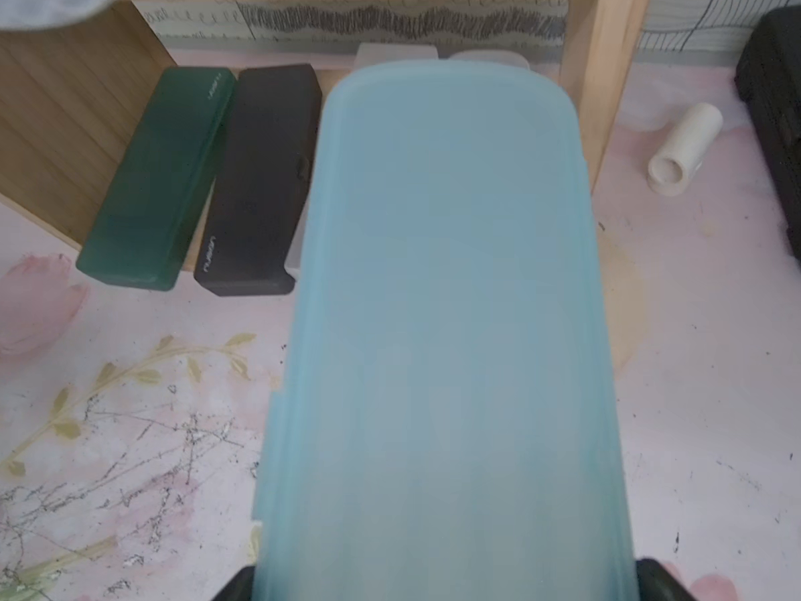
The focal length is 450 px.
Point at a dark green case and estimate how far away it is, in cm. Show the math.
Position in the image: (149, 216)
Edge pixels: (120, 286), (207, 68)
Apparent size = √((207 − 120)² + (286 − 68)²) = 235 px
Real size ≈ 19.7 cm
Depth = focal length × real size / apparent size = 450 × 19.7 / 235 = 37.7 cm
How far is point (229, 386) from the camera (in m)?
0.397
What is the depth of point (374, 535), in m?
0.092
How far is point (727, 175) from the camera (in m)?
0.416
